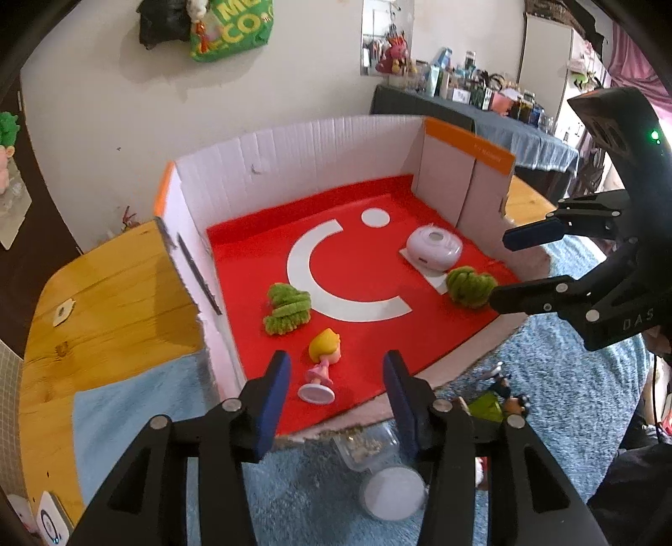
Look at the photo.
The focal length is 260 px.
Measure the blonde doll figurine @ (321, 368) to the red box floor @ (370, 269), straight line.
a) 111 mm b) 170 mm c) 73 mm
Answer:
a)
Estimate the true distance between the point at (154, 187) and the point at (520, 373).
a) 1433 mm b) 786 mm
Answer:
a)
Tell me which of the point at (321, 373) and the red box floor @ (370, 269) sits nearer to the lens.
a) the point at (321, 373) b) the red box floor @ (370, 269)
Answer:
a)
How far is the blonde doll figurine @ (321, 368) from where the picture was taken?
a) 147 mm b) 93 mm
Answer:
a)
Estimate the camera's range to the point at (143, 169).
a) 528 mm b) 1419 mm c) 322 mm d) 866 mm
Answer:
d)
Ranking the point at (370, 444) and the point at (520, 373) by distance from the camera, which comes out farther?
a) the point at (370, 444) b) the point at (520, 373)
Answer:
b)
